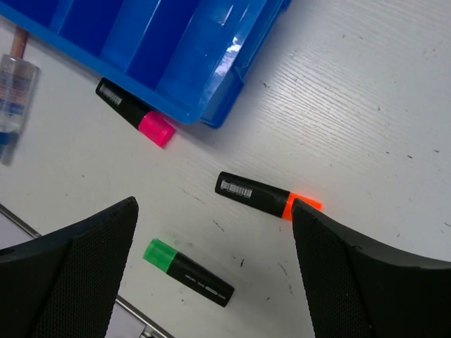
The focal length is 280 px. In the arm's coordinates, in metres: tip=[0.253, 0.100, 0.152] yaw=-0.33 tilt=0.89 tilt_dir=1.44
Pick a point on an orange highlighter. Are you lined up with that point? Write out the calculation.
Orange highlighter: at (275, 201)
Going straight down, the gripper lands at: (250, 187)
Gap right in the image ≈ 0.024 m
Gap up in the image ≈ -0.012 m
Image right, in the arm's axes = (cos(yaw), sin(yaw)) = (cos(-0.33), sin(-0.33)) = (0.946, -0.324)
Image up, in the arm's axes = (-sin(yaw), cos(yaw)) = (0.324, 0.946)
Move = gap right × image right + gap up × image up = 0.024 × (0.946, -0.324) + (-0.012) × (0.324, 0.946) = (0.019, -0.019) m
Goal = tip + move = (0.253, 0.100) + (0.019, -0.019) = (0.272, 0.081) m
Distance to move = √(0.019² + (-0.019)²) = 0.027 m
Lined up (within 0.02 m)? 0.027 ≥ 0.02, so no
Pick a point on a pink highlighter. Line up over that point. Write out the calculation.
Pink highlighter: at (137, 112)
Going straight down, the gripper lands at: (250, 187)
Gap right in the image ≈ -0.123 m
Gap up in the image ≈ 0.078 m
Image right, in the arm's axes = (cos(yaw), sin(yaw)) = (cos(-0.33), sin(-0.33)) = (0.946, -0.324)
Image up, in the arm's axes = (-sin(yaw), cos(yaw)) = (0.324, 0.946)
Move = gap right × image right + gap up × image up = -0.123 × (0.946, -0.324) + 0.078 × (0.324, 0.946) = (-0.091, 0.114) m
Goal = tip + move = (0.253, 0.100) + (-0.091, 0.114) = (0.162, 0.214) m
Distance to move = √((-0.091)² + 0.114²) = 0.146 m
Already lined up (within 0.02 m)? 0.146 ≥ 0.02, so no
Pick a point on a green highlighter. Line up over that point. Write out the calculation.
Green highlighter: at (165, 257)
Going straight down, the gripper lands at: (250, 187)
Gap right in the image ≈ -0.092 m
Gap up in the image ≈ -0.077 m
Image right, in the arm's axes = (cos(yaw), sin(yaw)) = (cos(-0.33), sin(-0.33)) = (0.946, -0.324)
Image up, in the arm's axes = (-sin(yaw), cos(yaw)) = (0.324, 0.946)
Move = gap right × image right + gap up × image up = -0.092 × (0.946, -0.324) + (-0.077) × (0.324, 0.946) = (-0.112, -0.043) m
Goal = tip + move = (0.253, 0.100) + (-0.112, -0.043) = (0.141, 0.057) m
Distance to move = √((-0.112)² + (-0.043)²) = 0.120 m
Already lined up (within 0.02 m)? 0.120 ≥ 0.02, so no
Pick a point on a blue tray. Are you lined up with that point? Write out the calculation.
Blue tray: at (182, 54)
Going straight down, the gripper lands at: (250, 187)
Gap right in the image ≈ -0.074 m
Gap up in the image ≈ 0.139 m
Image right, in the arm's axes = (cos(yaw), sin(yaw)) = (cos(-0.33), sin(-0.33)) = (0.946, -0.324)
Image up, in the arm's axes = (-sin(yaw), cos(yaw)) = (0.324, 0.946)
Move = gap right × image right + gap up × image up = -0.074 × (0.946, -0.324) + 0.139 × (0.324, 0.946) = (-0.025, 0.155) m
Goal = tip + move = (0.253, 0.100) + (-0.025, 0.155) = (0.228, 0.255) m
Distance to move = √((-0.025)² + 0.155²) = 0.157 m
Lined up (within 0.02 m)? 0.157 ≥ 0.02, so no
